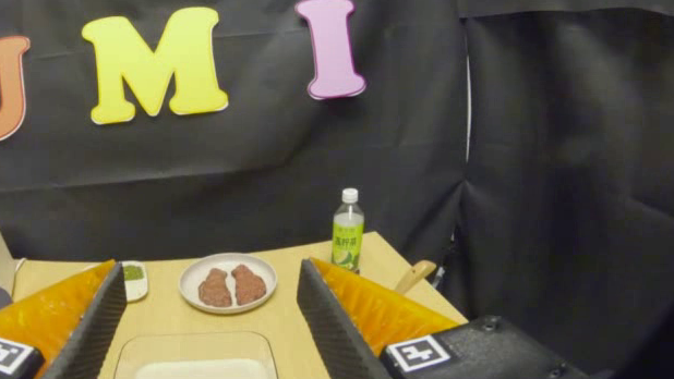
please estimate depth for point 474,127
1.091 m
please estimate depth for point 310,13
0.822 m
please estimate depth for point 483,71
0.997 m
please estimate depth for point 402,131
1.041 m
